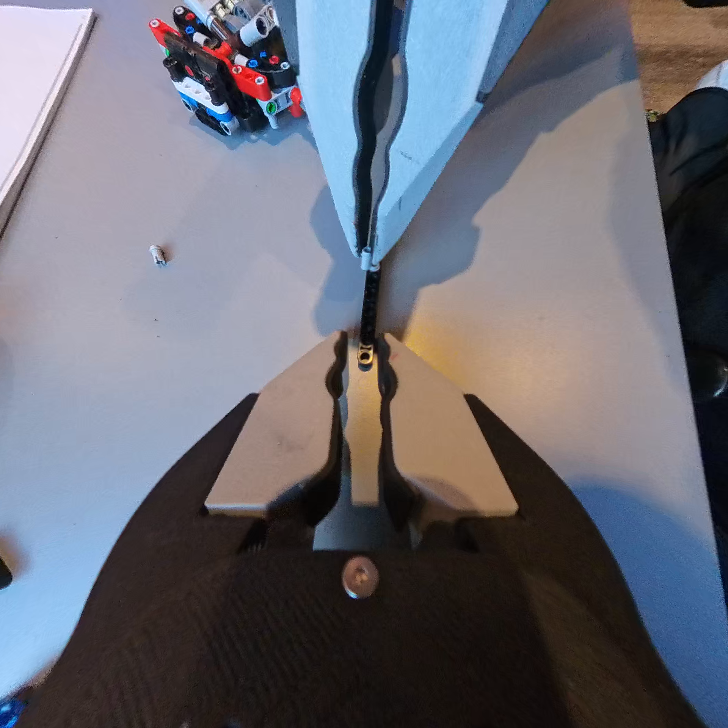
the grey table near <532, 315> camera range - 6 in.
less depth (the point at <721, 441> vs the point at <85, 518>) - The point at <85, 518>.
dist the grey table near <532, 315> to the point at <198, 466> - 6 in.
the point at <6, 639>–the point at <636, 443> distance - 11 in.
